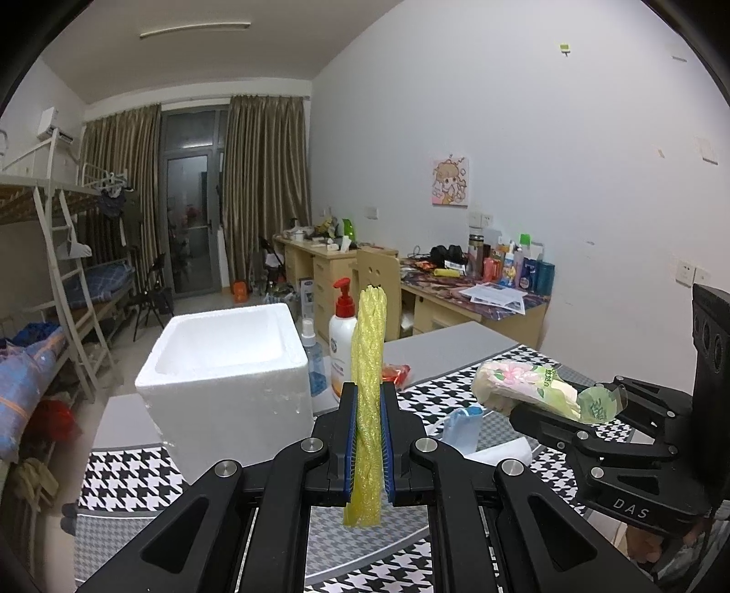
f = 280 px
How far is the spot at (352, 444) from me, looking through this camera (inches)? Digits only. 3.3
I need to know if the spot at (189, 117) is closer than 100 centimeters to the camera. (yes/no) no
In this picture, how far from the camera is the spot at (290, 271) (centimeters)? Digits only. 281.1
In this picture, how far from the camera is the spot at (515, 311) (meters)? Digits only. 0.876
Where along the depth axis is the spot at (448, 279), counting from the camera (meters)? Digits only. 1.251
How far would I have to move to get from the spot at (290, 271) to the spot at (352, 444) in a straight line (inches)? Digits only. 113.6
